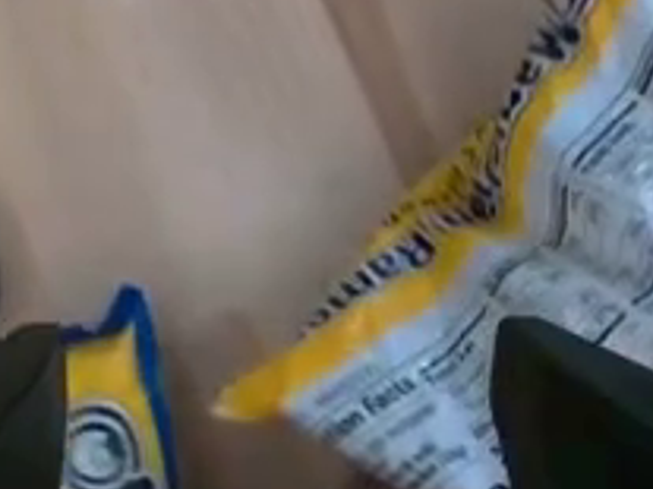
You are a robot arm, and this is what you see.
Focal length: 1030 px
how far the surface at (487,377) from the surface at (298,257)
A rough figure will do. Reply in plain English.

The surface at (487,377) and the surface at (298,257) sit about 63 millimeters from each other.

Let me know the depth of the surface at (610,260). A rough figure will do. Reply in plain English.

The distance from the camera to the surface at (610,260) is 182 millimeters.

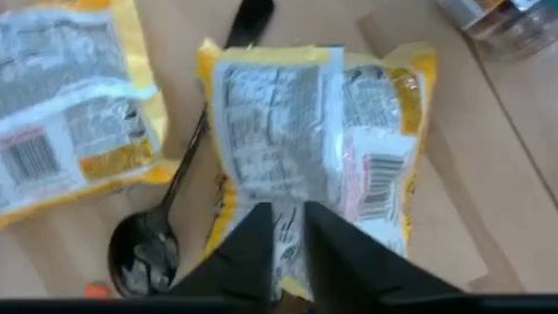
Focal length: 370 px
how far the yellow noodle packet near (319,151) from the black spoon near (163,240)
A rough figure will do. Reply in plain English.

The yellow noodle packet near (319,151) and the black spoon near (163,240) sit about 111 millimeters from each other.

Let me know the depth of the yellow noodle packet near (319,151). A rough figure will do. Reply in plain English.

The distance from the camera to the yellow noodle packet near (319,151) is 161 millimeters.

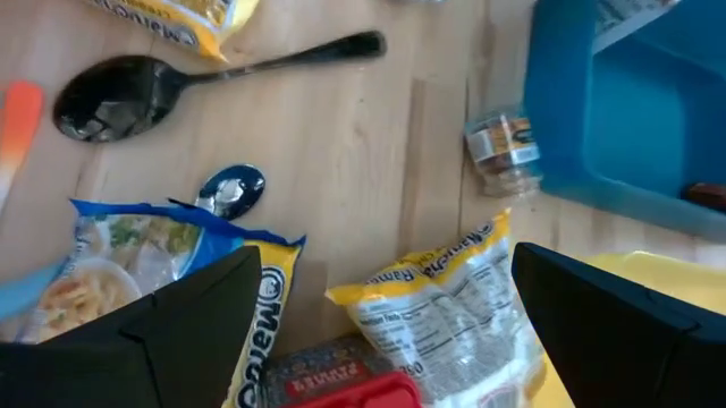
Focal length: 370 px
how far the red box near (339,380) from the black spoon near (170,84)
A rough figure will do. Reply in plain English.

The red box near (339,380) and the black spoon near (170,84) sit about 180 millimeters from each other.

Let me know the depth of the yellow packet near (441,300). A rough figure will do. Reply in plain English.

The distance from the camera to the yellow packet near (441,300) is 199 millimeters.

